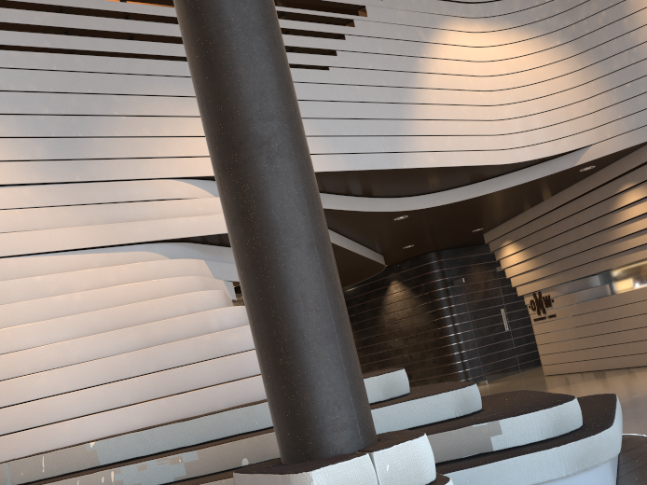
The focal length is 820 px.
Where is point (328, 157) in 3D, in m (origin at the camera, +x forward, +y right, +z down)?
(8.32, 0.04, -0.82)

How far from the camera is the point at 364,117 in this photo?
8.81 meters

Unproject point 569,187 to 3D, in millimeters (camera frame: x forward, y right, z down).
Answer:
(12072, 3452, -749)

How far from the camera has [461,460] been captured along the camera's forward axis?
4358mm

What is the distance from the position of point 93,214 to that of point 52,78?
1.10 m

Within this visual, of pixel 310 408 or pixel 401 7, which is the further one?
pixel 401 7

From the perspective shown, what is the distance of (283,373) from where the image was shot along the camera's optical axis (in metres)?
2.95

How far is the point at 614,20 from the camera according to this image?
33.5 ft

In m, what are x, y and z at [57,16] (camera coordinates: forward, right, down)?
(6.78, -2.12, -1.78)

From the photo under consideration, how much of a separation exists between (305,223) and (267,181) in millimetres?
204

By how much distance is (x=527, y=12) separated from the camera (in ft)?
34.9

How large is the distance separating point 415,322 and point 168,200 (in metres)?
10.1

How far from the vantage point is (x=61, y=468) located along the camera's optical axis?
5.00m

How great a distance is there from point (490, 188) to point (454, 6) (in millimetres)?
2227

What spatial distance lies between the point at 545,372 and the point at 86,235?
993 cm

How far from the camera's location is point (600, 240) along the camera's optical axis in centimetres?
1192

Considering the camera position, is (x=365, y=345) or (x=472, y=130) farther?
(x=365, y=345)

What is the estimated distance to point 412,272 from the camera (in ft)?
53.5

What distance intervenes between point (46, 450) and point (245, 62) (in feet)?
10.6

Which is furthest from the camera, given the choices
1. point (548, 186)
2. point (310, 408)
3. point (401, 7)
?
point (548, 186)

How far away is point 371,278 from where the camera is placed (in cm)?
1716

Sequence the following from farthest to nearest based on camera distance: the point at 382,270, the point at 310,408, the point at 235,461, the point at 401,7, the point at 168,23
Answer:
the point at 382,270 > the point at 401,7 > the point at 168,23 > the point at 235,461 > the point at 310,408

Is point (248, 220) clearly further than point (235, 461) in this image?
No
